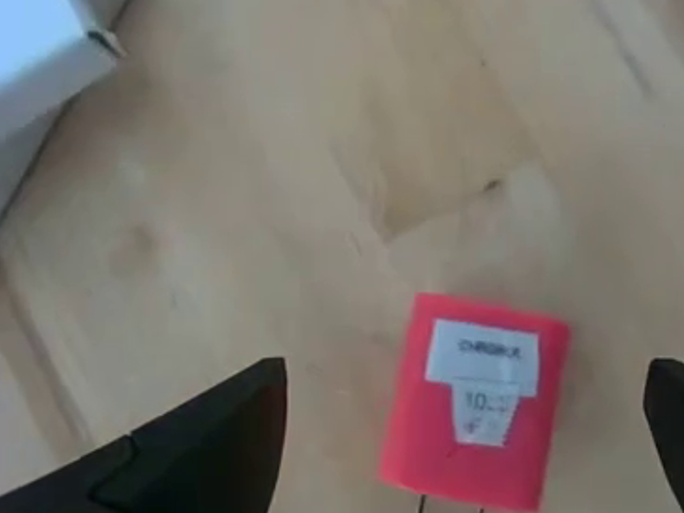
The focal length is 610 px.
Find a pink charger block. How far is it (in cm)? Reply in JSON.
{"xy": [467, 448], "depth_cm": 12.0}
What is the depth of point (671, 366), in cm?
10.1
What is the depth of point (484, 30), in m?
0.164
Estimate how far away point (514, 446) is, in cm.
12.0
